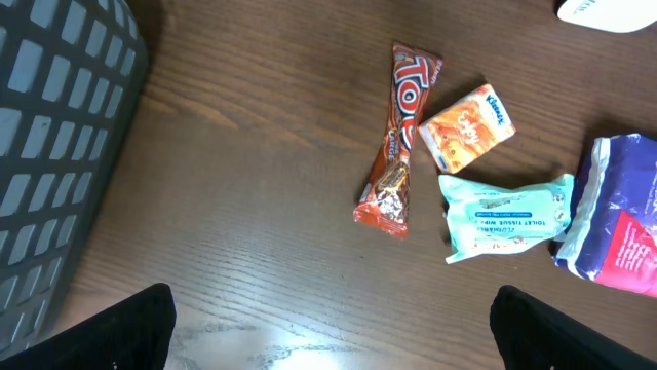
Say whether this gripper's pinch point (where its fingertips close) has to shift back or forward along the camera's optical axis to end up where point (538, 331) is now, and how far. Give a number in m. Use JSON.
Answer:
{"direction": "back", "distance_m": 0.021}

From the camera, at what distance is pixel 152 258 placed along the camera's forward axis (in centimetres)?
31.7

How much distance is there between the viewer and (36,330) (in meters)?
0.283

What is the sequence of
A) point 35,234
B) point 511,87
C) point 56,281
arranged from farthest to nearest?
point 511,87 → point 56,281 → point 35,234

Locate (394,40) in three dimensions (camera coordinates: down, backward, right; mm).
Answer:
(-141, -324, 62)

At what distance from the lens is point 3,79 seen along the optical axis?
159mm

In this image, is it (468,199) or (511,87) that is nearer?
(468,199)

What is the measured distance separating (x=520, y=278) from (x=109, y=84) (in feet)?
1.334

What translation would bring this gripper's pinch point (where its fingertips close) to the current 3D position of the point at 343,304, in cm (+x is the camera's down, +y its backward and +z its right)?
(8.2, -23.0, 1.3)

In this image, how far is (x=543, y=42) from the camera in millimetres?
330

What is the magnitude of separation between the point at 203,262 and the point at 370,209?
16.7 centimetres

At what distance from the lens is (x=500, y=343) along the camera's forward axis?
0.091 m

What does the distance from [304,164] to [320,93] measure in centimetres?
7.1

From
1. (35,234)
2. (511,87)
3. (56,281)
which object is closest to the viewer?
(35,234)

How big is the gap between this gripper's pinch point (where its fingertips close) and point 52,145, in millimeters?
222

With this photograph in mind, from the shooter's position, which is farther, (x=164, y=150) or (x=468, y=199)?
(x=164, y=150)

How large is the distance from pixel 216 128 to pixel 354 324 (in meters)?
0.232

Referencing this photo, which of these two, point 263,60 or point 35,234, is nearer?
point 35,234

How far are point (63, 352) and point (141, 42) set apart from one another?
0.965 ft

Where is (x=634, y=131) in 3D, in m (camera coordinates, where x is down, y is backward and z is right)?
(-0.056, -0.335, 0.308)

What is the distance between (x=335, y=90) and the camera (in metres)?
0.322

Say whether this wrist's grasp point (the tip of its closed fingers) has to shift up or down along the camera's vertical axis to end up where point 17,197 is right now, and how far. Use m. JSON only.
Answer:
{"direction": "up", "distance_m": 0.026}

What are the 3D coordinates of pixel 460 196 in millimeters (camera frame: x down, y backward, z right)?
(10, -298, 115)

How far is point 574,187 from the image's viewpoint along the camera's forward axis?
32.3 cm

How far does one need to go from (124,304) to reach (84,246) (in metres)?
0.299

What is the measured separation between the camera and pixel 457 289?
330 millimetres

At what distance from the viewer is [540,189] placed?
0.294 metres
